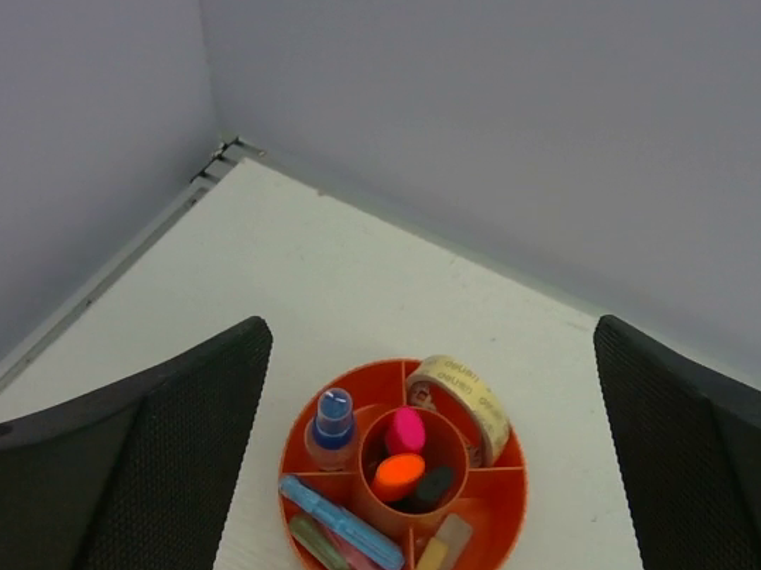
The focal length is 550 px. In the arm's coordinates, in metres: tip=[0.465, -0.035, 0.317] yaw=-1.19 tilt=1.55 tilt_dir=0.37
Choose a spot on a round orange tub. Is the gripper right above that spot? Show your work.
Round orange tub: at (493, 510)
Where the gripper would land: (355, 551)
Offset right in the picture ≈ 0.095 m
Offset up in the picture ≈ 0.040 m
Picture right, in the arm's axes = (cos(yaw), sin(yaw)) = (cos(-1.19), sin(-1.19)) = (0.372, -0.928)
Picture up, in the arm's axes = (-sin(yaw), cos(yaw)) = (0.928, 0.372)
Move = offset right × picture right + offset up × picture up = 0.095 × (0.372, -0.928) + 0.040 × (0.928, 0.372) = (0.072, -0.073) m
Goal = tip + move = (0.465, -0.035) + (0.072, -0.073) = (0.537, -0.108) m
Distance to move = √(0.072² + (-0.073)²) = 0.103 m
Lined up (within 0.02 m)? 0.103 ≥ 0.02, so no
